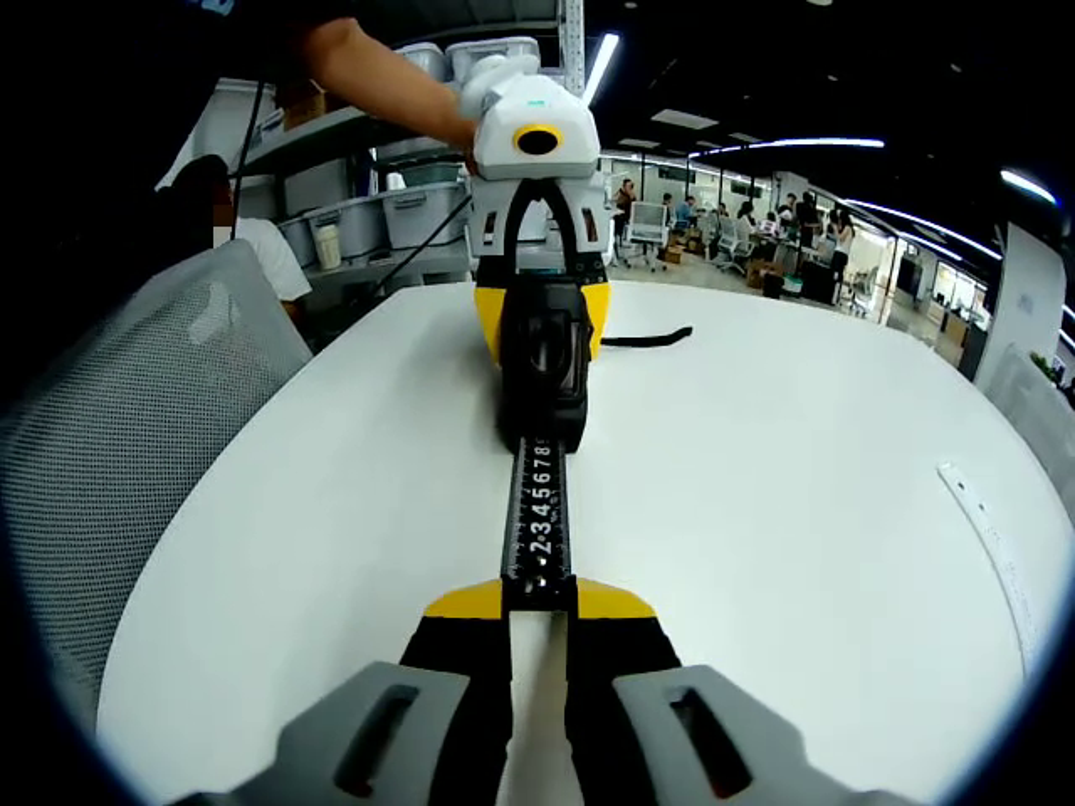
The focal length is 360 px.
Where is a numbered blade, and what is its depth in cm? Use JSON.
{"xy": [534, 570], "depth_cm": 12.3}
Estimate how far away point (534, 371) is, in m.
0.168
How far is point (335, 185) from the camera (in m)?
1.860
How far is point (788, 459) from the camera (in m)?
0.181
